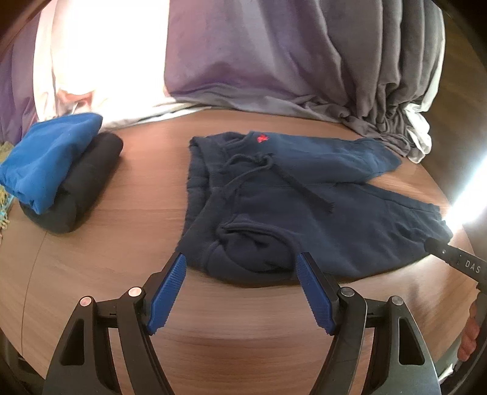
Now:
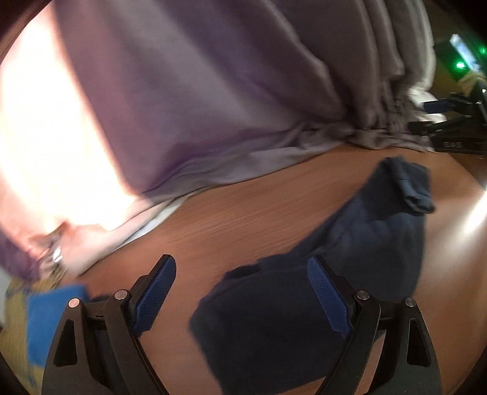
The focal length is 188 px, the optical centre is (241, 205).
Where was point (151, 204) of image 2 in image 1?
[176, 101]
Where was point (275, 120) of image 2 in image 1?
[293, 83]
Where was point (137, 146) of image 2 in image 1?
[192, 54]
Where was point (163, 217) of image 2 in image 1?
[178, 114]
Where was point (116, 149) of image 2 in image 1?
[172, 52]
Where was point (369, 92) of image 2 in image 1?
[368, 87]
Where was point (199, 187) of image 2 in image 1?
[217, 105]
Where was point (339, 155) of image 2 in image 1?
[331, 126]
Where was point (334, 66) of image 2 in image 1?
[348, 62]
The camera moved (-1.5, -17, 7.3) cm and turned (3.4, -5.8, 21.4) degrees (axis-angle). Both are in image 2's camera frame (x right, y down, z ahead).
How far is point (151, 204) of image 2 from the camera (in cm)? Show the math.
In image 1: (176, 101)
Lens distortion: too large to triangulate
Depth ≈ 38.0 cm
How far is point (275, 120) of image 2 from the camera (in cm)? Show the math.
In image 1: (293, 83)
Lens distortion: too large to triangulate
Depth ≈ 36.7 cm
